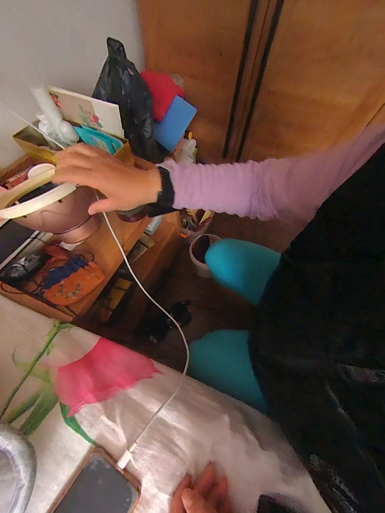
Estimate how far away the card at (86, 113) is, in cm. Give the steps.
Edge pixels: (48, 88), (124, 139)
True span ≈ 23.3 cm
Span in pixels = √((124 - 48)² + (139 - 88)²) = 92 px
Focal length ≈ 180 px
Distance = focal length · true span / span in pixels = 180 · 23.3 / 92 = 45.6 cm
